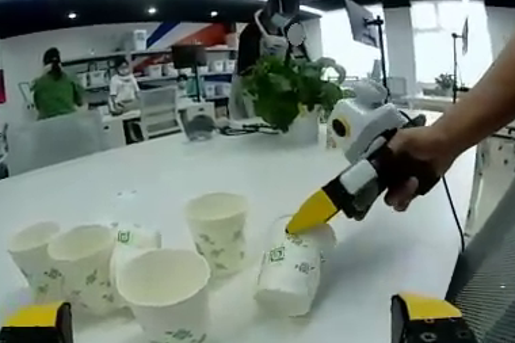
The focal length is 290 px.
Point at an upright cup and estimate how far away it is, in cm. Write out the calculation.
Position in the image: (217, 231)
Edge pixels: (191, 235), (244, 235)
Span in pixels = 244 - 191 = 53 px
Real span ≈ 5.8 cm
Depth = focal length * real span / span in pixels = 290 * 5.8 / 53 = 31.7 cm
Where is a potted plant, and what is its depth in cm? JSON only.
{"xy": [287, 90], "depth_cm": 80.7}
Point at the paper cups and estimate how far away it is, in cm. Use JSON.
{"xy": [170, 265], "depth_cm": 23.4}
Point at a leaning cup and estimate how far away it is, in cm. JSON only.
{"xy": [287, 271], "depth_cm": 23.9}
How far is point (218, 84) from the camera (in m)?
6.208
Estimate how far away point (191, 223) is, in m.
0.300
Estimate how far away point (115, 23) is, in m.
4.917
